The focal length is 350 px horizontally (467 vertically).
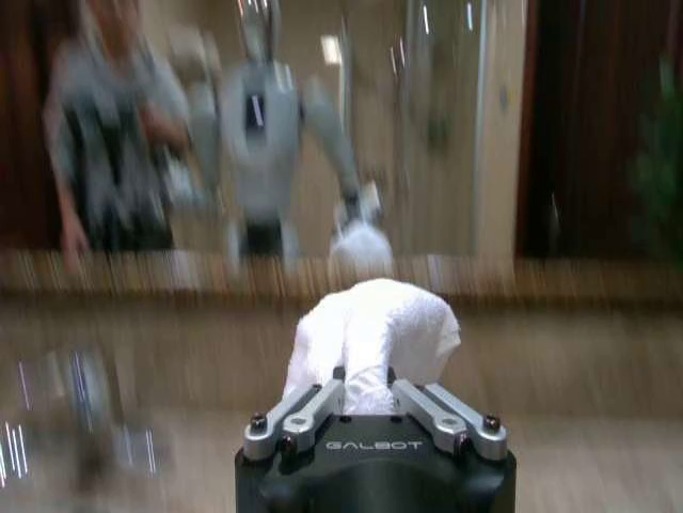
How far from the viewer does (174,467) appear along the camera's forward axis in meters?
0.36

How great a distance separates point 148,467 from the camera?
0.36m
